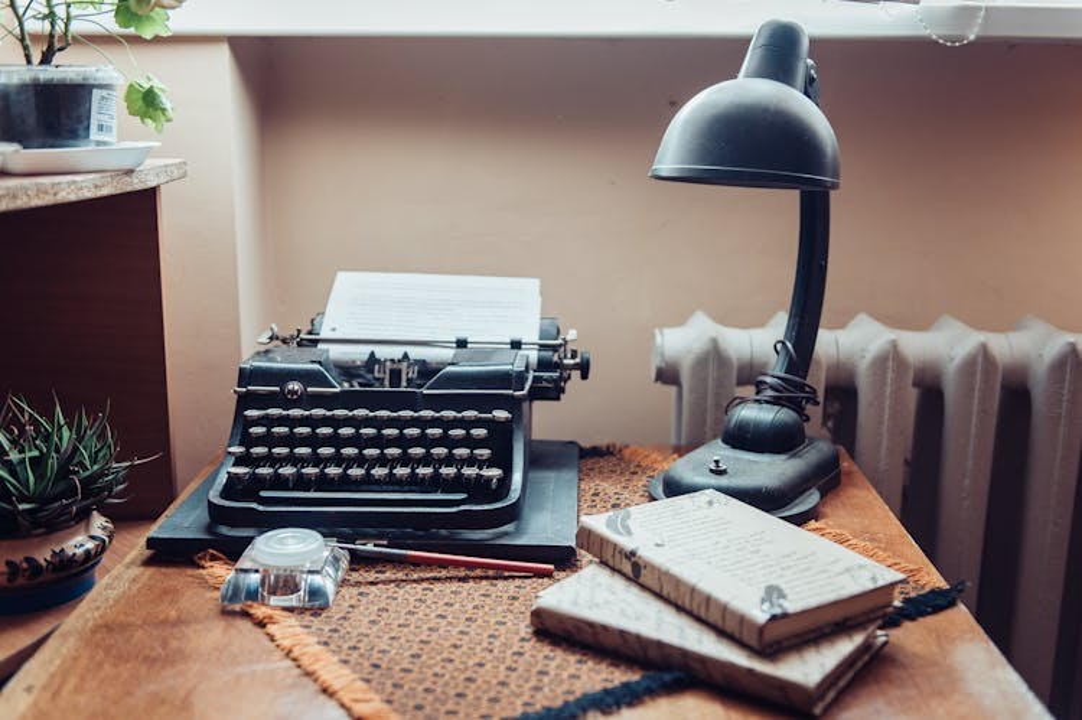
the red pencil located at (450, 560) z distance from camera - 127 centimetres
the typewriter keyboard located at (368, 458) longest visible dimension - 24 centimetres
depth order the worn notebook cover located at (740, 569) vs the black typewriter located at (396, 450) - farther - the black typewriter
